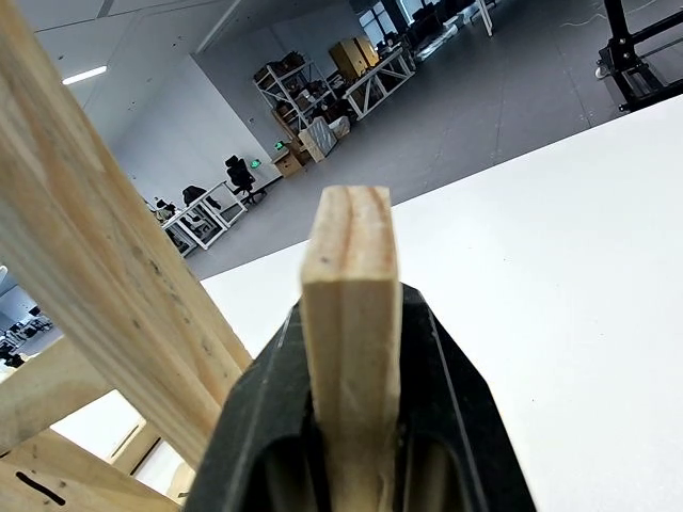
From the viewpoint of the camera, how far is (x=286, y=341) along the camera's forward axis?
0.069m

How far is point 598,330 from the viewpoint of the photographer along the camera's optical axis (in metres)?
0.155

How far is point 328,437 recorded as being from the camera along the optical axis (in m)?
0.059

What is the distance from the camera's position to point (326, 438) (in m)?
0.059

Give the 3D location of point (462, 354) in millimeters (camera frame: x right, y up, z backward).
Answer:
(22, -17, -66)

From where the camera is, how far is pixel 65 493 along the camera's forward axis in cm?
14.7

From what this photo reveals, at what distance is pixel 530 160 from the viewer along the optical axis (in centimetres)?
28.8

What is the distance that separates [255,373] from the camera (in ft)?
0.213

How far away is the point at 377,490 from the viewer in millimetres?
64

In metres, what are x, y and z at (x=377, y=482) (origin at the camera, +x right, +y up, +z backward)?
(0.005, -0.041, -0.064)

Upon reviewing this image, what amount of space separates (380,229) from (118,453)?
33.4cm

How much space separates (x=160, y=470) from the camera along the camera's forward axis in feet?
0.840

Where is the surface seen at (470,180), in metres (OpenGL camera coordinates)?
(0.116, 0.090, -0.319)
